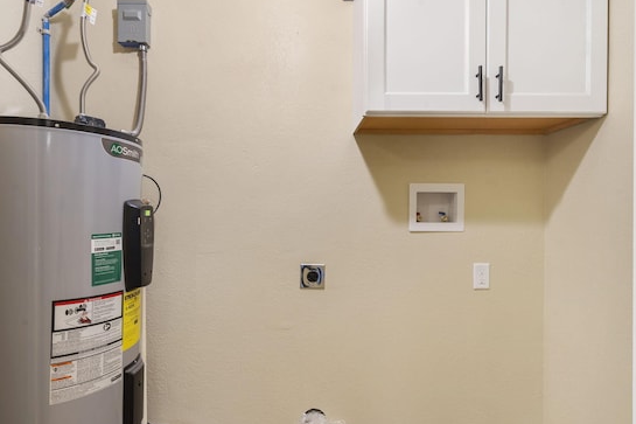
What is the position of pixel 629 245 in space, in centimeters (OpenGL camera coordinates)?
(106, -12, -131)

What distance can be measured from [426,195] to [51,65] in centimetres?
179

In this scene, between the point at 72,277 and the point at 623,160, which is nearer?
the point at 72,277

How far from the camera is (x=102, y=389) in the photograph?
1.05 meters

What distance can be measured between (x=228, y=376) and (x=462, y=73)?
159 centimetres

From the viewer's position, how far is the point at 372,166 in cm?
169

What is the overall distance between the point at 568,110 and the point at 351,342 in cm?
126

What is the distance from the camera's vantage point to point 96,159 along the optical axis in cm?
103

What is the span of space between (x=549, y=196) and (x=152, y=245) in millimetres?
1690

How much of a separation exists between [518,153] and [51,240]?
1.85 metres

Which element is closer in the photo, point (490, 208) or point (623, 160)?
point (623, 160)

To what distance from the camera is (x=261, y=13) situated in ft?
5.43

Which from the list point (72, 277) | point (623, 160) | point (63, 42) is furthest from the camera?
point (63, 42)

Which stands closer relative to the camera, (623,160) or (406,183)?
(623,160)

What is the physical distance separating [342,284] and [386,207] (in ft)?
1.33

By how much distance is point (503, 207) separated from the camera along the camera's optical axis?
1.73m

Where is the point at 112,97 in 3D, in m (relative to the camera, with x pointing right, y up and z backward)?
(-0.93, 0.52, -1.61)

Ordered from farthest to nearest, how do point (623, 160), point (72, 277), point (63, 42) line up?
point (63, 42)
point (623, 160)
point (72, 277)

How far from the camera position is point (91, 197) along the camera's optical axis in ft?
3.34

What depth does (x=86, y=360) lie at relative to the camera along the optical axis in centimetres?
101

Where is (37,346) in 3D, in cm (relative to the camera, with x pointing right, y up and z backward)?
(-77, -37, -95)

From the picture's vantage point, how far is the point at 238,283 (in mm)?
1646

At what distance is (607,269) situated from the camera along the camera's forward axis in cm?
139
